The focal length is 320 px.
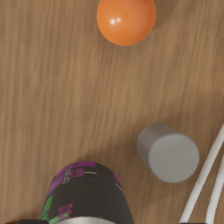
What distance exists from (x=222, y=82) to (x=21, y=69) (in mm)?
166

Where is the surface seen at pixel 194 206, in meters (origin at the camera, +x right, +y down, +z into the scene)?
(0.072, 0.083, 0.285)

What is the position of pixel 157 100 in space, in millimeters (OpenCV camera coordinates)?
(38, -9, 273)

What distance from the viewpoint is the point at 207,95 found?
27.6 cm

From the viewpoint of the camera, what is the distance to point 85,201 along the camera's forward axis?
0.18 m

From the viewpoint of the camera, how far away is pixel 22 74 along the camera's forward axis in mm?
262

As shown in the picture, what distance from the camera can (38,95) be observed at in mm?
264

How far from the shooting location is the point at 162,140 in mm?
223

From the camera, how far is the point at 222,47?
0.896ft

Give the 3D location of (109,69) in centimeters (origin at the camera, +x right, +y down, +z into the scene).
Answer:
(-0.3, -3.5, 26.7)

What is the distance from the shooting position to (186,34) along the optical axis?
270 millimetres

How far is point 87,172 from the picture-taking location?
23.5cm

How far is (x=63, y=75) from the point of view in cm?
26.5
